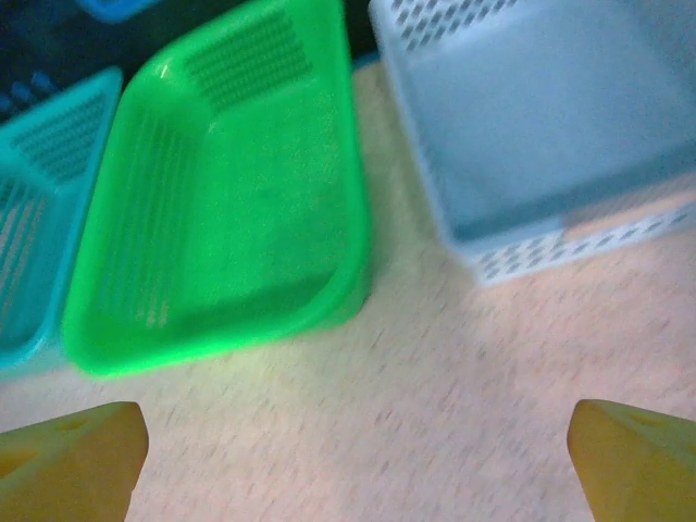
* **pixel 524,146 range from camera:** 13.8in
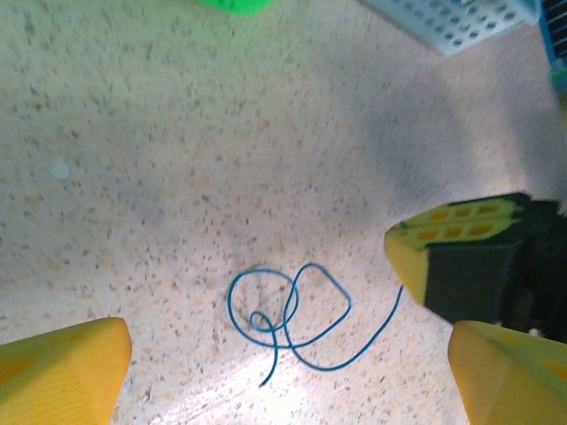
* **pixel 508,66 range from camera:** 17.2in
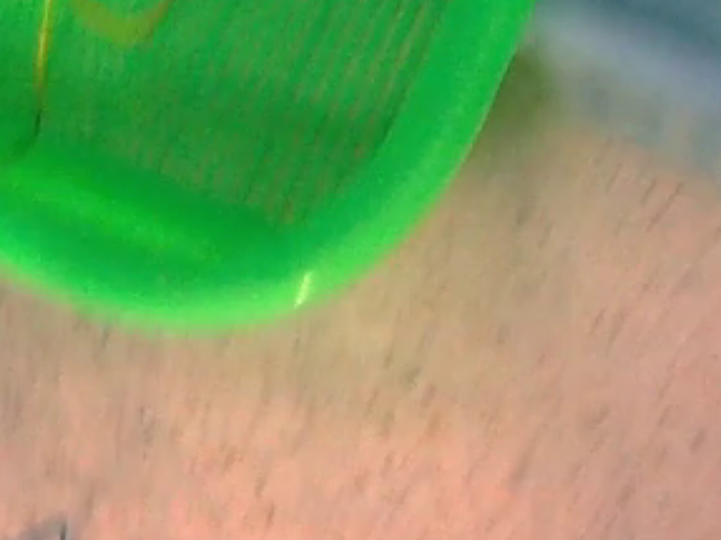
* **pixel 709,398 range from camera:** 10.4in
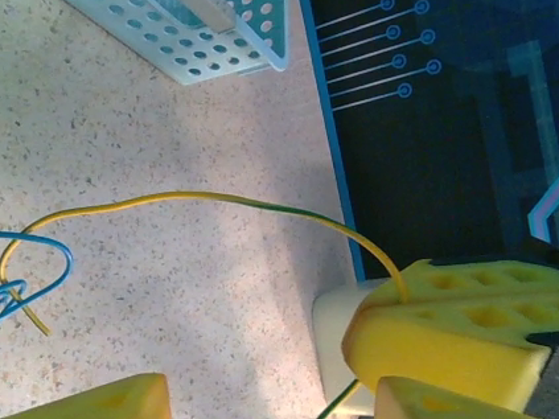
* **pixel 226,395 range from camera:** 14.2in
